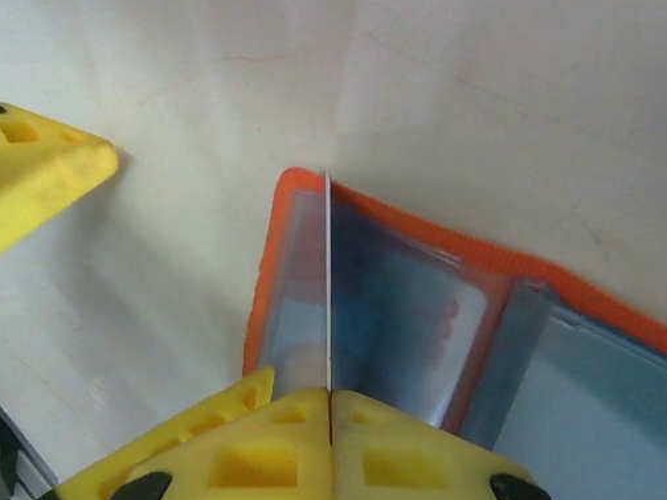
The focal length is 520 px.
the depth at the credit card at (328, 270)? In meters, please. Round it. 0.14 meters
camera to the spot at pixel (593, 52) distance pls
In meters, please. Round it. 0.10 meters
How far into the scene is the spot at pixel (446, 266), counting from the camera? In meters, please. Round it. 0.13 meters
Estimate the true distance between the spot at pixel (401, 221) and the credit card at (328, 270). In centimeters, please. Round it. 2 centimeters
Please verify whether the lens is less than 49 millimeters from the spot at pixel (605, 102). nope
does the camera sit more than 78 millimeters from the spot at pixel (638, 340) yep
